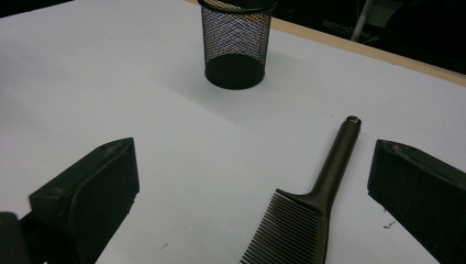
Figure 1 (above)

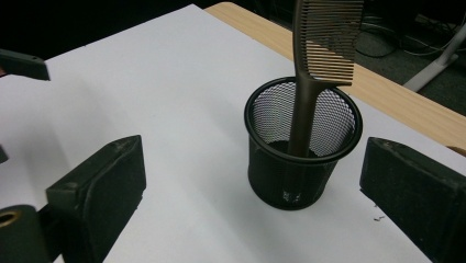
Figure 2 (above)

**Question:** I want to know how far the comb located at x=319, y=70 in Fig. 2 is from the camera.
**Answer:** 15.9 cm

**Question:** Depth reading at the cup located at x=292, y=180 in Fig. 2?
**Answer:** 19.0 cm

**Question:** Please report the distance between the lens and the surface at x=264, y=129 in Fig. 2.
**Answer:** 23.2 cm

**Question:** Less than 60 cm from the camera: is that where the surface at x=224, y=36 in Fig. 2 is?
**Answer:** yes

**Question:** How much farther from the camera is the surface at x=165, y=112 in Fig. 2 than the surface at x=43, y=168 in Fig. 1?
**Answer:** 11.2 cm

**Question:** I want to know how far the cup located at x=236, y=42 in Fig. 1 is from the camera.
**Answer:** 26.2 cm

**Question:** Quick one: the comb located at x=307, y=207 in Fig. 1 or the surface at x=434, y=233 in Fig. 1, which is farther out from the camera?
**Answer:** the comb located at x=307, y=207 in Fig. 1

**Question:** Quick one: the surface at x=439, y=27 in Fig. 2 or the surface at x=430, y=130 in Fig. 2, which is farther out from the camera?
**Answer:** the surface at x=439, y=27 in Fig. 2

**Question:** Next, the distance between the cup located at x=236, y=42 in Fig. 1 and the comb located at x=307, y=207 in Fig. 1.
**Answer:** 18.2 cm

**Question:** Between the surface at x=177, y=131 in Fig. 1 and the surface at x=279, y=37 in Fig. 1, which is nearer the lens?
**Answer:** the surface at x=177, y=131 in Fig. 1

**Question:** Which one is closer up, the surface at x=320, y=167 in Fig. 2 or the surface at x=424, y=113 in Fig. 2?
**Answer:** the surface at x=320, y=167 in Fig. 2

